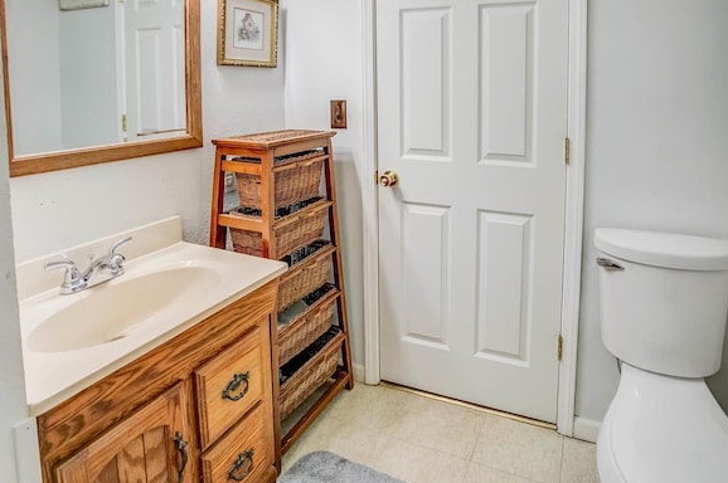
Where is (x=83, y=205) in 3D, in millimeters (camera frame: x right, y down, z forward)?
(-792, -102, 1685)

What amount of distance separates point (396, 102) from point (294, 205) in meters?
0.58

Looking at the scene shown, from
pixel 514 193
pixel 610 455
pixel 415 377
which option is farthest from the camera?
pixel 415 377

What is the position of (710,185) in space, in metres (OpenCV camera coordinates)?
(1.08, -0.17, 1.84)

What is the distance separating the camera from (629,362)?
184 cm

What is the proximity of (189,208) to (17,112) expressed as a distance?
682 millimetres

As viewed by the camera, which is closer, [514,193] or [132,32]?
[132,32]

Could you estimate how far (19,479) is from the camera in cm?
99

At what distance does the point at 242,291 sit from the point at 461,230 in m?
0.99

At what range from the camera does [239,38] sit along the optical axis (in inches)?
85.7

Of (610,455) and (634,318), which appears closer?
(610,455)

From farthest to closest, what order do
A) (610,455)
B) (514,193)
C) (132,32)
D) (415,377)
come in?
1. (415,377)
2. (514,193)
3. (132,32)
4. (610,455)

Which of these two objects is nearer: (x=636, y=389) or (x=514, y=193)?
(x=636, y=389)

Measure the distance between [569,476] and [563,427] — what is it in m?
0.24

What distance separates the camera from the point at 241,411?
1.70 meters

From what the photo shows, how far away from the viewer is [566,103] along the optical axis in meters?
2.00

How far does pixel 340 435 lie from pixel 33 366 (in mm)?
1315

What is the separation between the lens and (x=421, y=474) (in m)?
2.03

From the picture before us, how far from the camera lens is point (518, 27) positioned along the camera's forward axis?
204 centimetres

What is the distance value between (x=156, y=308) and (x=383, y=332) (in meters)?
1.08

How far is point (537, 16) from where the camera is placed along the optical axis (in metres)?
2.00

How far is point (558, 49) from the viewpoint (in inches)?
77.9

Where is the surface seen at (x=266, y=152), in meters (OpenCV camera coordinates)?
(-0.32, -0.29, 1.92)
